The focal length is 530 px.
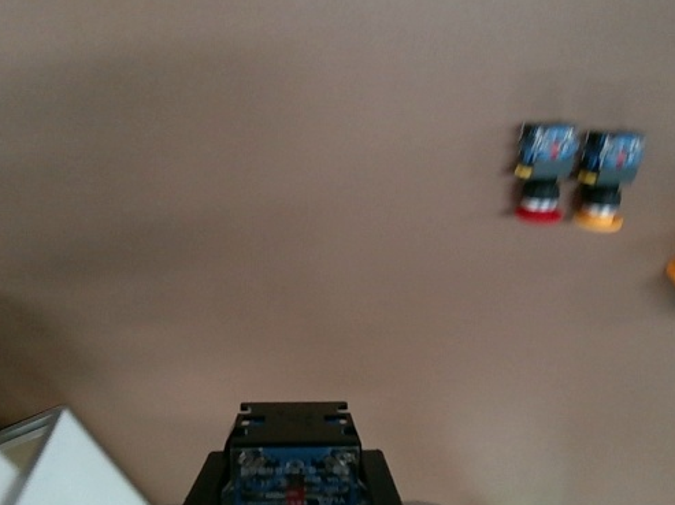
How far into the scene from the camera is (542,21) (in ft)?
1.30

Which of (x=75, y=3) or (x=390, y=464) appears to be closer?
(x=75, y=3)

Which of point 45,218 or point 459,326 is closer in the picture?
point 45,218

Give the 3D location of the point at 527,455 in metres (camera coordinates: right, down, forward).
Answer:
(0.215, 0.229, 0.585)

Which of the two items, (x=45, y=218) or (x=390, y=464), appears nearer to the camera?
(x=45, y=218)

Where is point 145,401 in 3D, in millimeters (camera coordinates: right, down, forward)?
(-184, 143, 498)

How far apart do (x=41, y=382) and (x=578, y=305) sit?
1.670ft

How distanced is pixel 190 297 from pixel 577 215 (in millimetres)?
337

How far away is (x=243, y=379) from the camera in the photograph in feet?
1.64

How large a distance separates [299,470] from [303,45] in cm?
32.3

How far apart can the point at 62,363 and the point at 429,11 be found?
0.42 m

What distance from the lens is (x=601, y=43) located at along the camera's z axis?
40.5cm

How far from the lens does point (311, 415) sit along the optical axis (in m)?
0.15

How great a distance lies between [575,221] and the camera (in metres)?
0.45

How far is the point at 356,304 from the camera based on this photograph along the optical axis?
0.48 m

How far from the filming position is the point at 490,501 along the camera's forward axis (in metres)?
0.61

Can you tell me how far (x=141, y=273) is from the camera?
0.44 metres

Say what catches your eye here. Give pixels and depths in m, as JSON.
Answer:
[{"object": "yellow-capped button", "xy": [605, 177], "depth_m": 0.422}, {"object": "blue label", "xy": [295, 490], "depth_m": 0.131}, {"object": "red-capped button", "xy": [540, 171], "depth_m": 0.416}]
